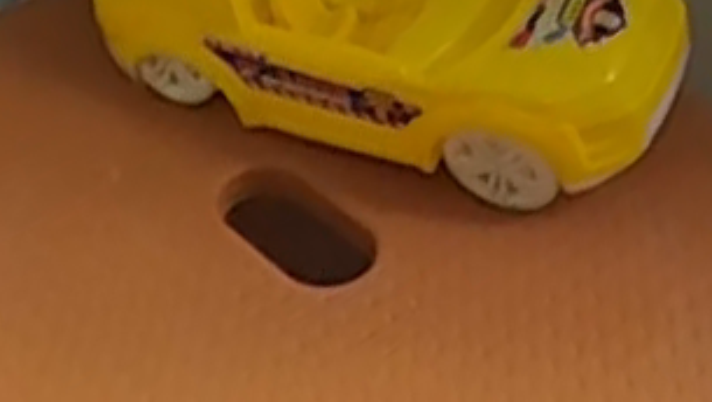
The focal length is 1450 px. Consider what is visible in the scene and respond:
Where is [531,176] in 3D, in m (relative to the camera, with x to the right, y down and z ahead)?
(0.052, -0.007, 0.432)

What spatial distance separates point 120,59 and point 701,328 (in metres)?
0.210

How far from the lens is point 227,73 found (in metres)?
0.463

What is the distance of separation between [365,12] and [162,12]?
6.5 centimetres

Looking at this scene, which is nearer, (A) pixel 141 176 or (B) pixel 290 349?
(B) pixel 290 349

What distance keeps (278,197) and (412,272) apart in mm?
54

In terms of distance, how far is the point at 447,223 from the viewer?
0.447 metres

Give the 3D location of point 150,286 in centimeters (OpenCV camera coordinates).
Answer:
(-6.0, 2.5, 42.6)

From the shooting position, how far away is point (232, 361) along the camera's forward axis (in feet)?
1.335

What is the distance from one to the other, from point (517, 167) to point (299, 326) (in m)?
0.080

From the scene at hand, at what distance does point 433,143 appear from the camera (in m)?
0.438

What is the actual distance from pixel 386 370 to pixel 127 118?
0.451 feet

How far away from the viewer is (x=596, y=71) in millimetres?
418

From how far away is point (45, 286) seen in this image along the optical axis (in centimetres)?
42.2

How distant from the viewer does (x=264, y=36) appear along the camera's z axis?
1.469ft

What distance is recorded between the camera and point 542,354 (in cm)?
40.6

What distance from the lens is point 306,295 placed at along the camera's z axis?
426 millimetres

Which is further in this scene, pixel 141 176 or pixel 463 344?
pixel 141 176

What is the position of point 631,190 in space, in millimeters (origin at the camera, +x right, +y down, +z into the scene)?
(85, -3, 451)
